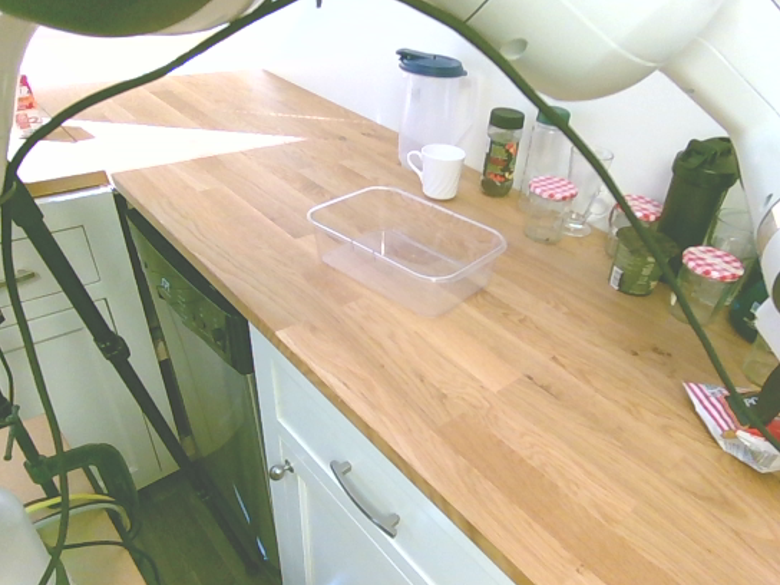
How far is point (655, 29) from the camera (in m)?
0.20
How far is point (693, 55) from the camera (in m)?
0.31
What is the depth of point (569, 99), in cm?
24.5
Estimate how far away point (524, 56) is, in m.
0.22
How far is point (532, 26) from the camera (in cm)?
20.5
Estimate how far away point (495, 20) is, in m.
0.21
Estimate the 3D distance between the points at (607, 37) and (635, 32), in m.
0.01
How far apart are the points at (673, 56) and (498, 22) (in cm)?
7.3
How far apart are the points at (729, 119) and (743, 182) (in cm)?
4.5
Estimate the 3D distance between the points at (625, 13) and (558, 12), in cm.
2.3
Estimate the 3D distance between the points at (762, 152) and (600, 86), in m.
0.19
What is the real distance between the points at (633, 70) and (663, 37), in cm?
1.6
